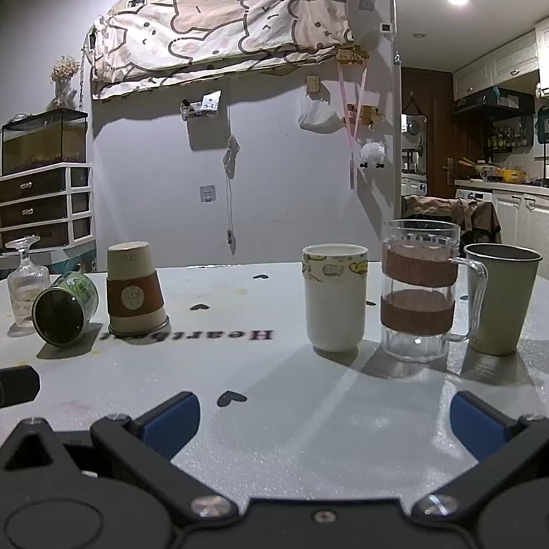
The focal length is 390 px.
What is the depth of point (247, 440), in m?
0.252
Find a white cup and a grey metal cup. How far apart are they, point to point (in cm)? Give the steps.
White cup: pixel (333, 269), depth ~ 35.0 cm
Grey metal cup: pixel (512, 267), depth ~ 32.7 cm
Gap across the image ~ 16.4 cm
Depth gap = 35.0 - 32.7 = 2.3 cm
Straight-line distance = sqrt(gap across the image**2 + depth gap**2) = sqrt(16.4**2 + 2.3**2) = 16.6 cm
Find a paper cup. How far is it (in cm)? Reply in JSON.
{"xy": [135, 300], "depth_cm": 41.8}
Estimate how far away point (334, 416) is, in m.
0.282
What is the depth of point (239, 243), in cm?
132.6
